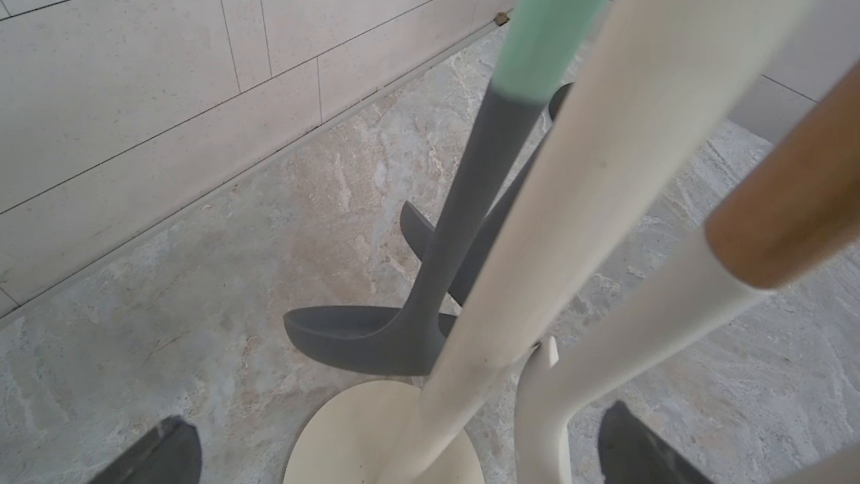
For the jaws to reach the wooden handle, they need to travel 65 mm right, 51 mm up and 1 mm forward.
